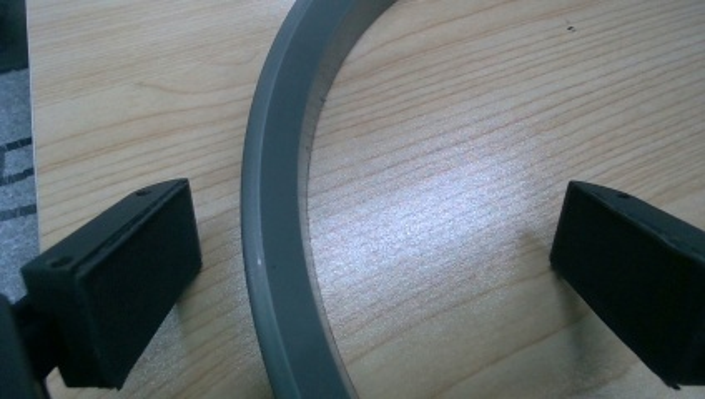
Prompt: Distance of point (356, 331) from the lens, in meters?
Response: 0.089 meters

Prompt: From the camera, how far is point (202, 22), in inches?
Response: 5.1 inches

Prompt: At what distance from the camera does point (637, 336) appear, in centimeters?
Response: 6.6 centimeters

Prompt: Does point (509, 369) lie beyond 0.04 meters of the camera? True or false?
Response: true

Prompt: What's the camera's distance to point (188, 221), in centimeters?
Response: 8.0 centimeters

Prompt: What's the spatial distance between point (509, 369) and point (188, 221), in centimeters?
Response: 8.3 centimeters

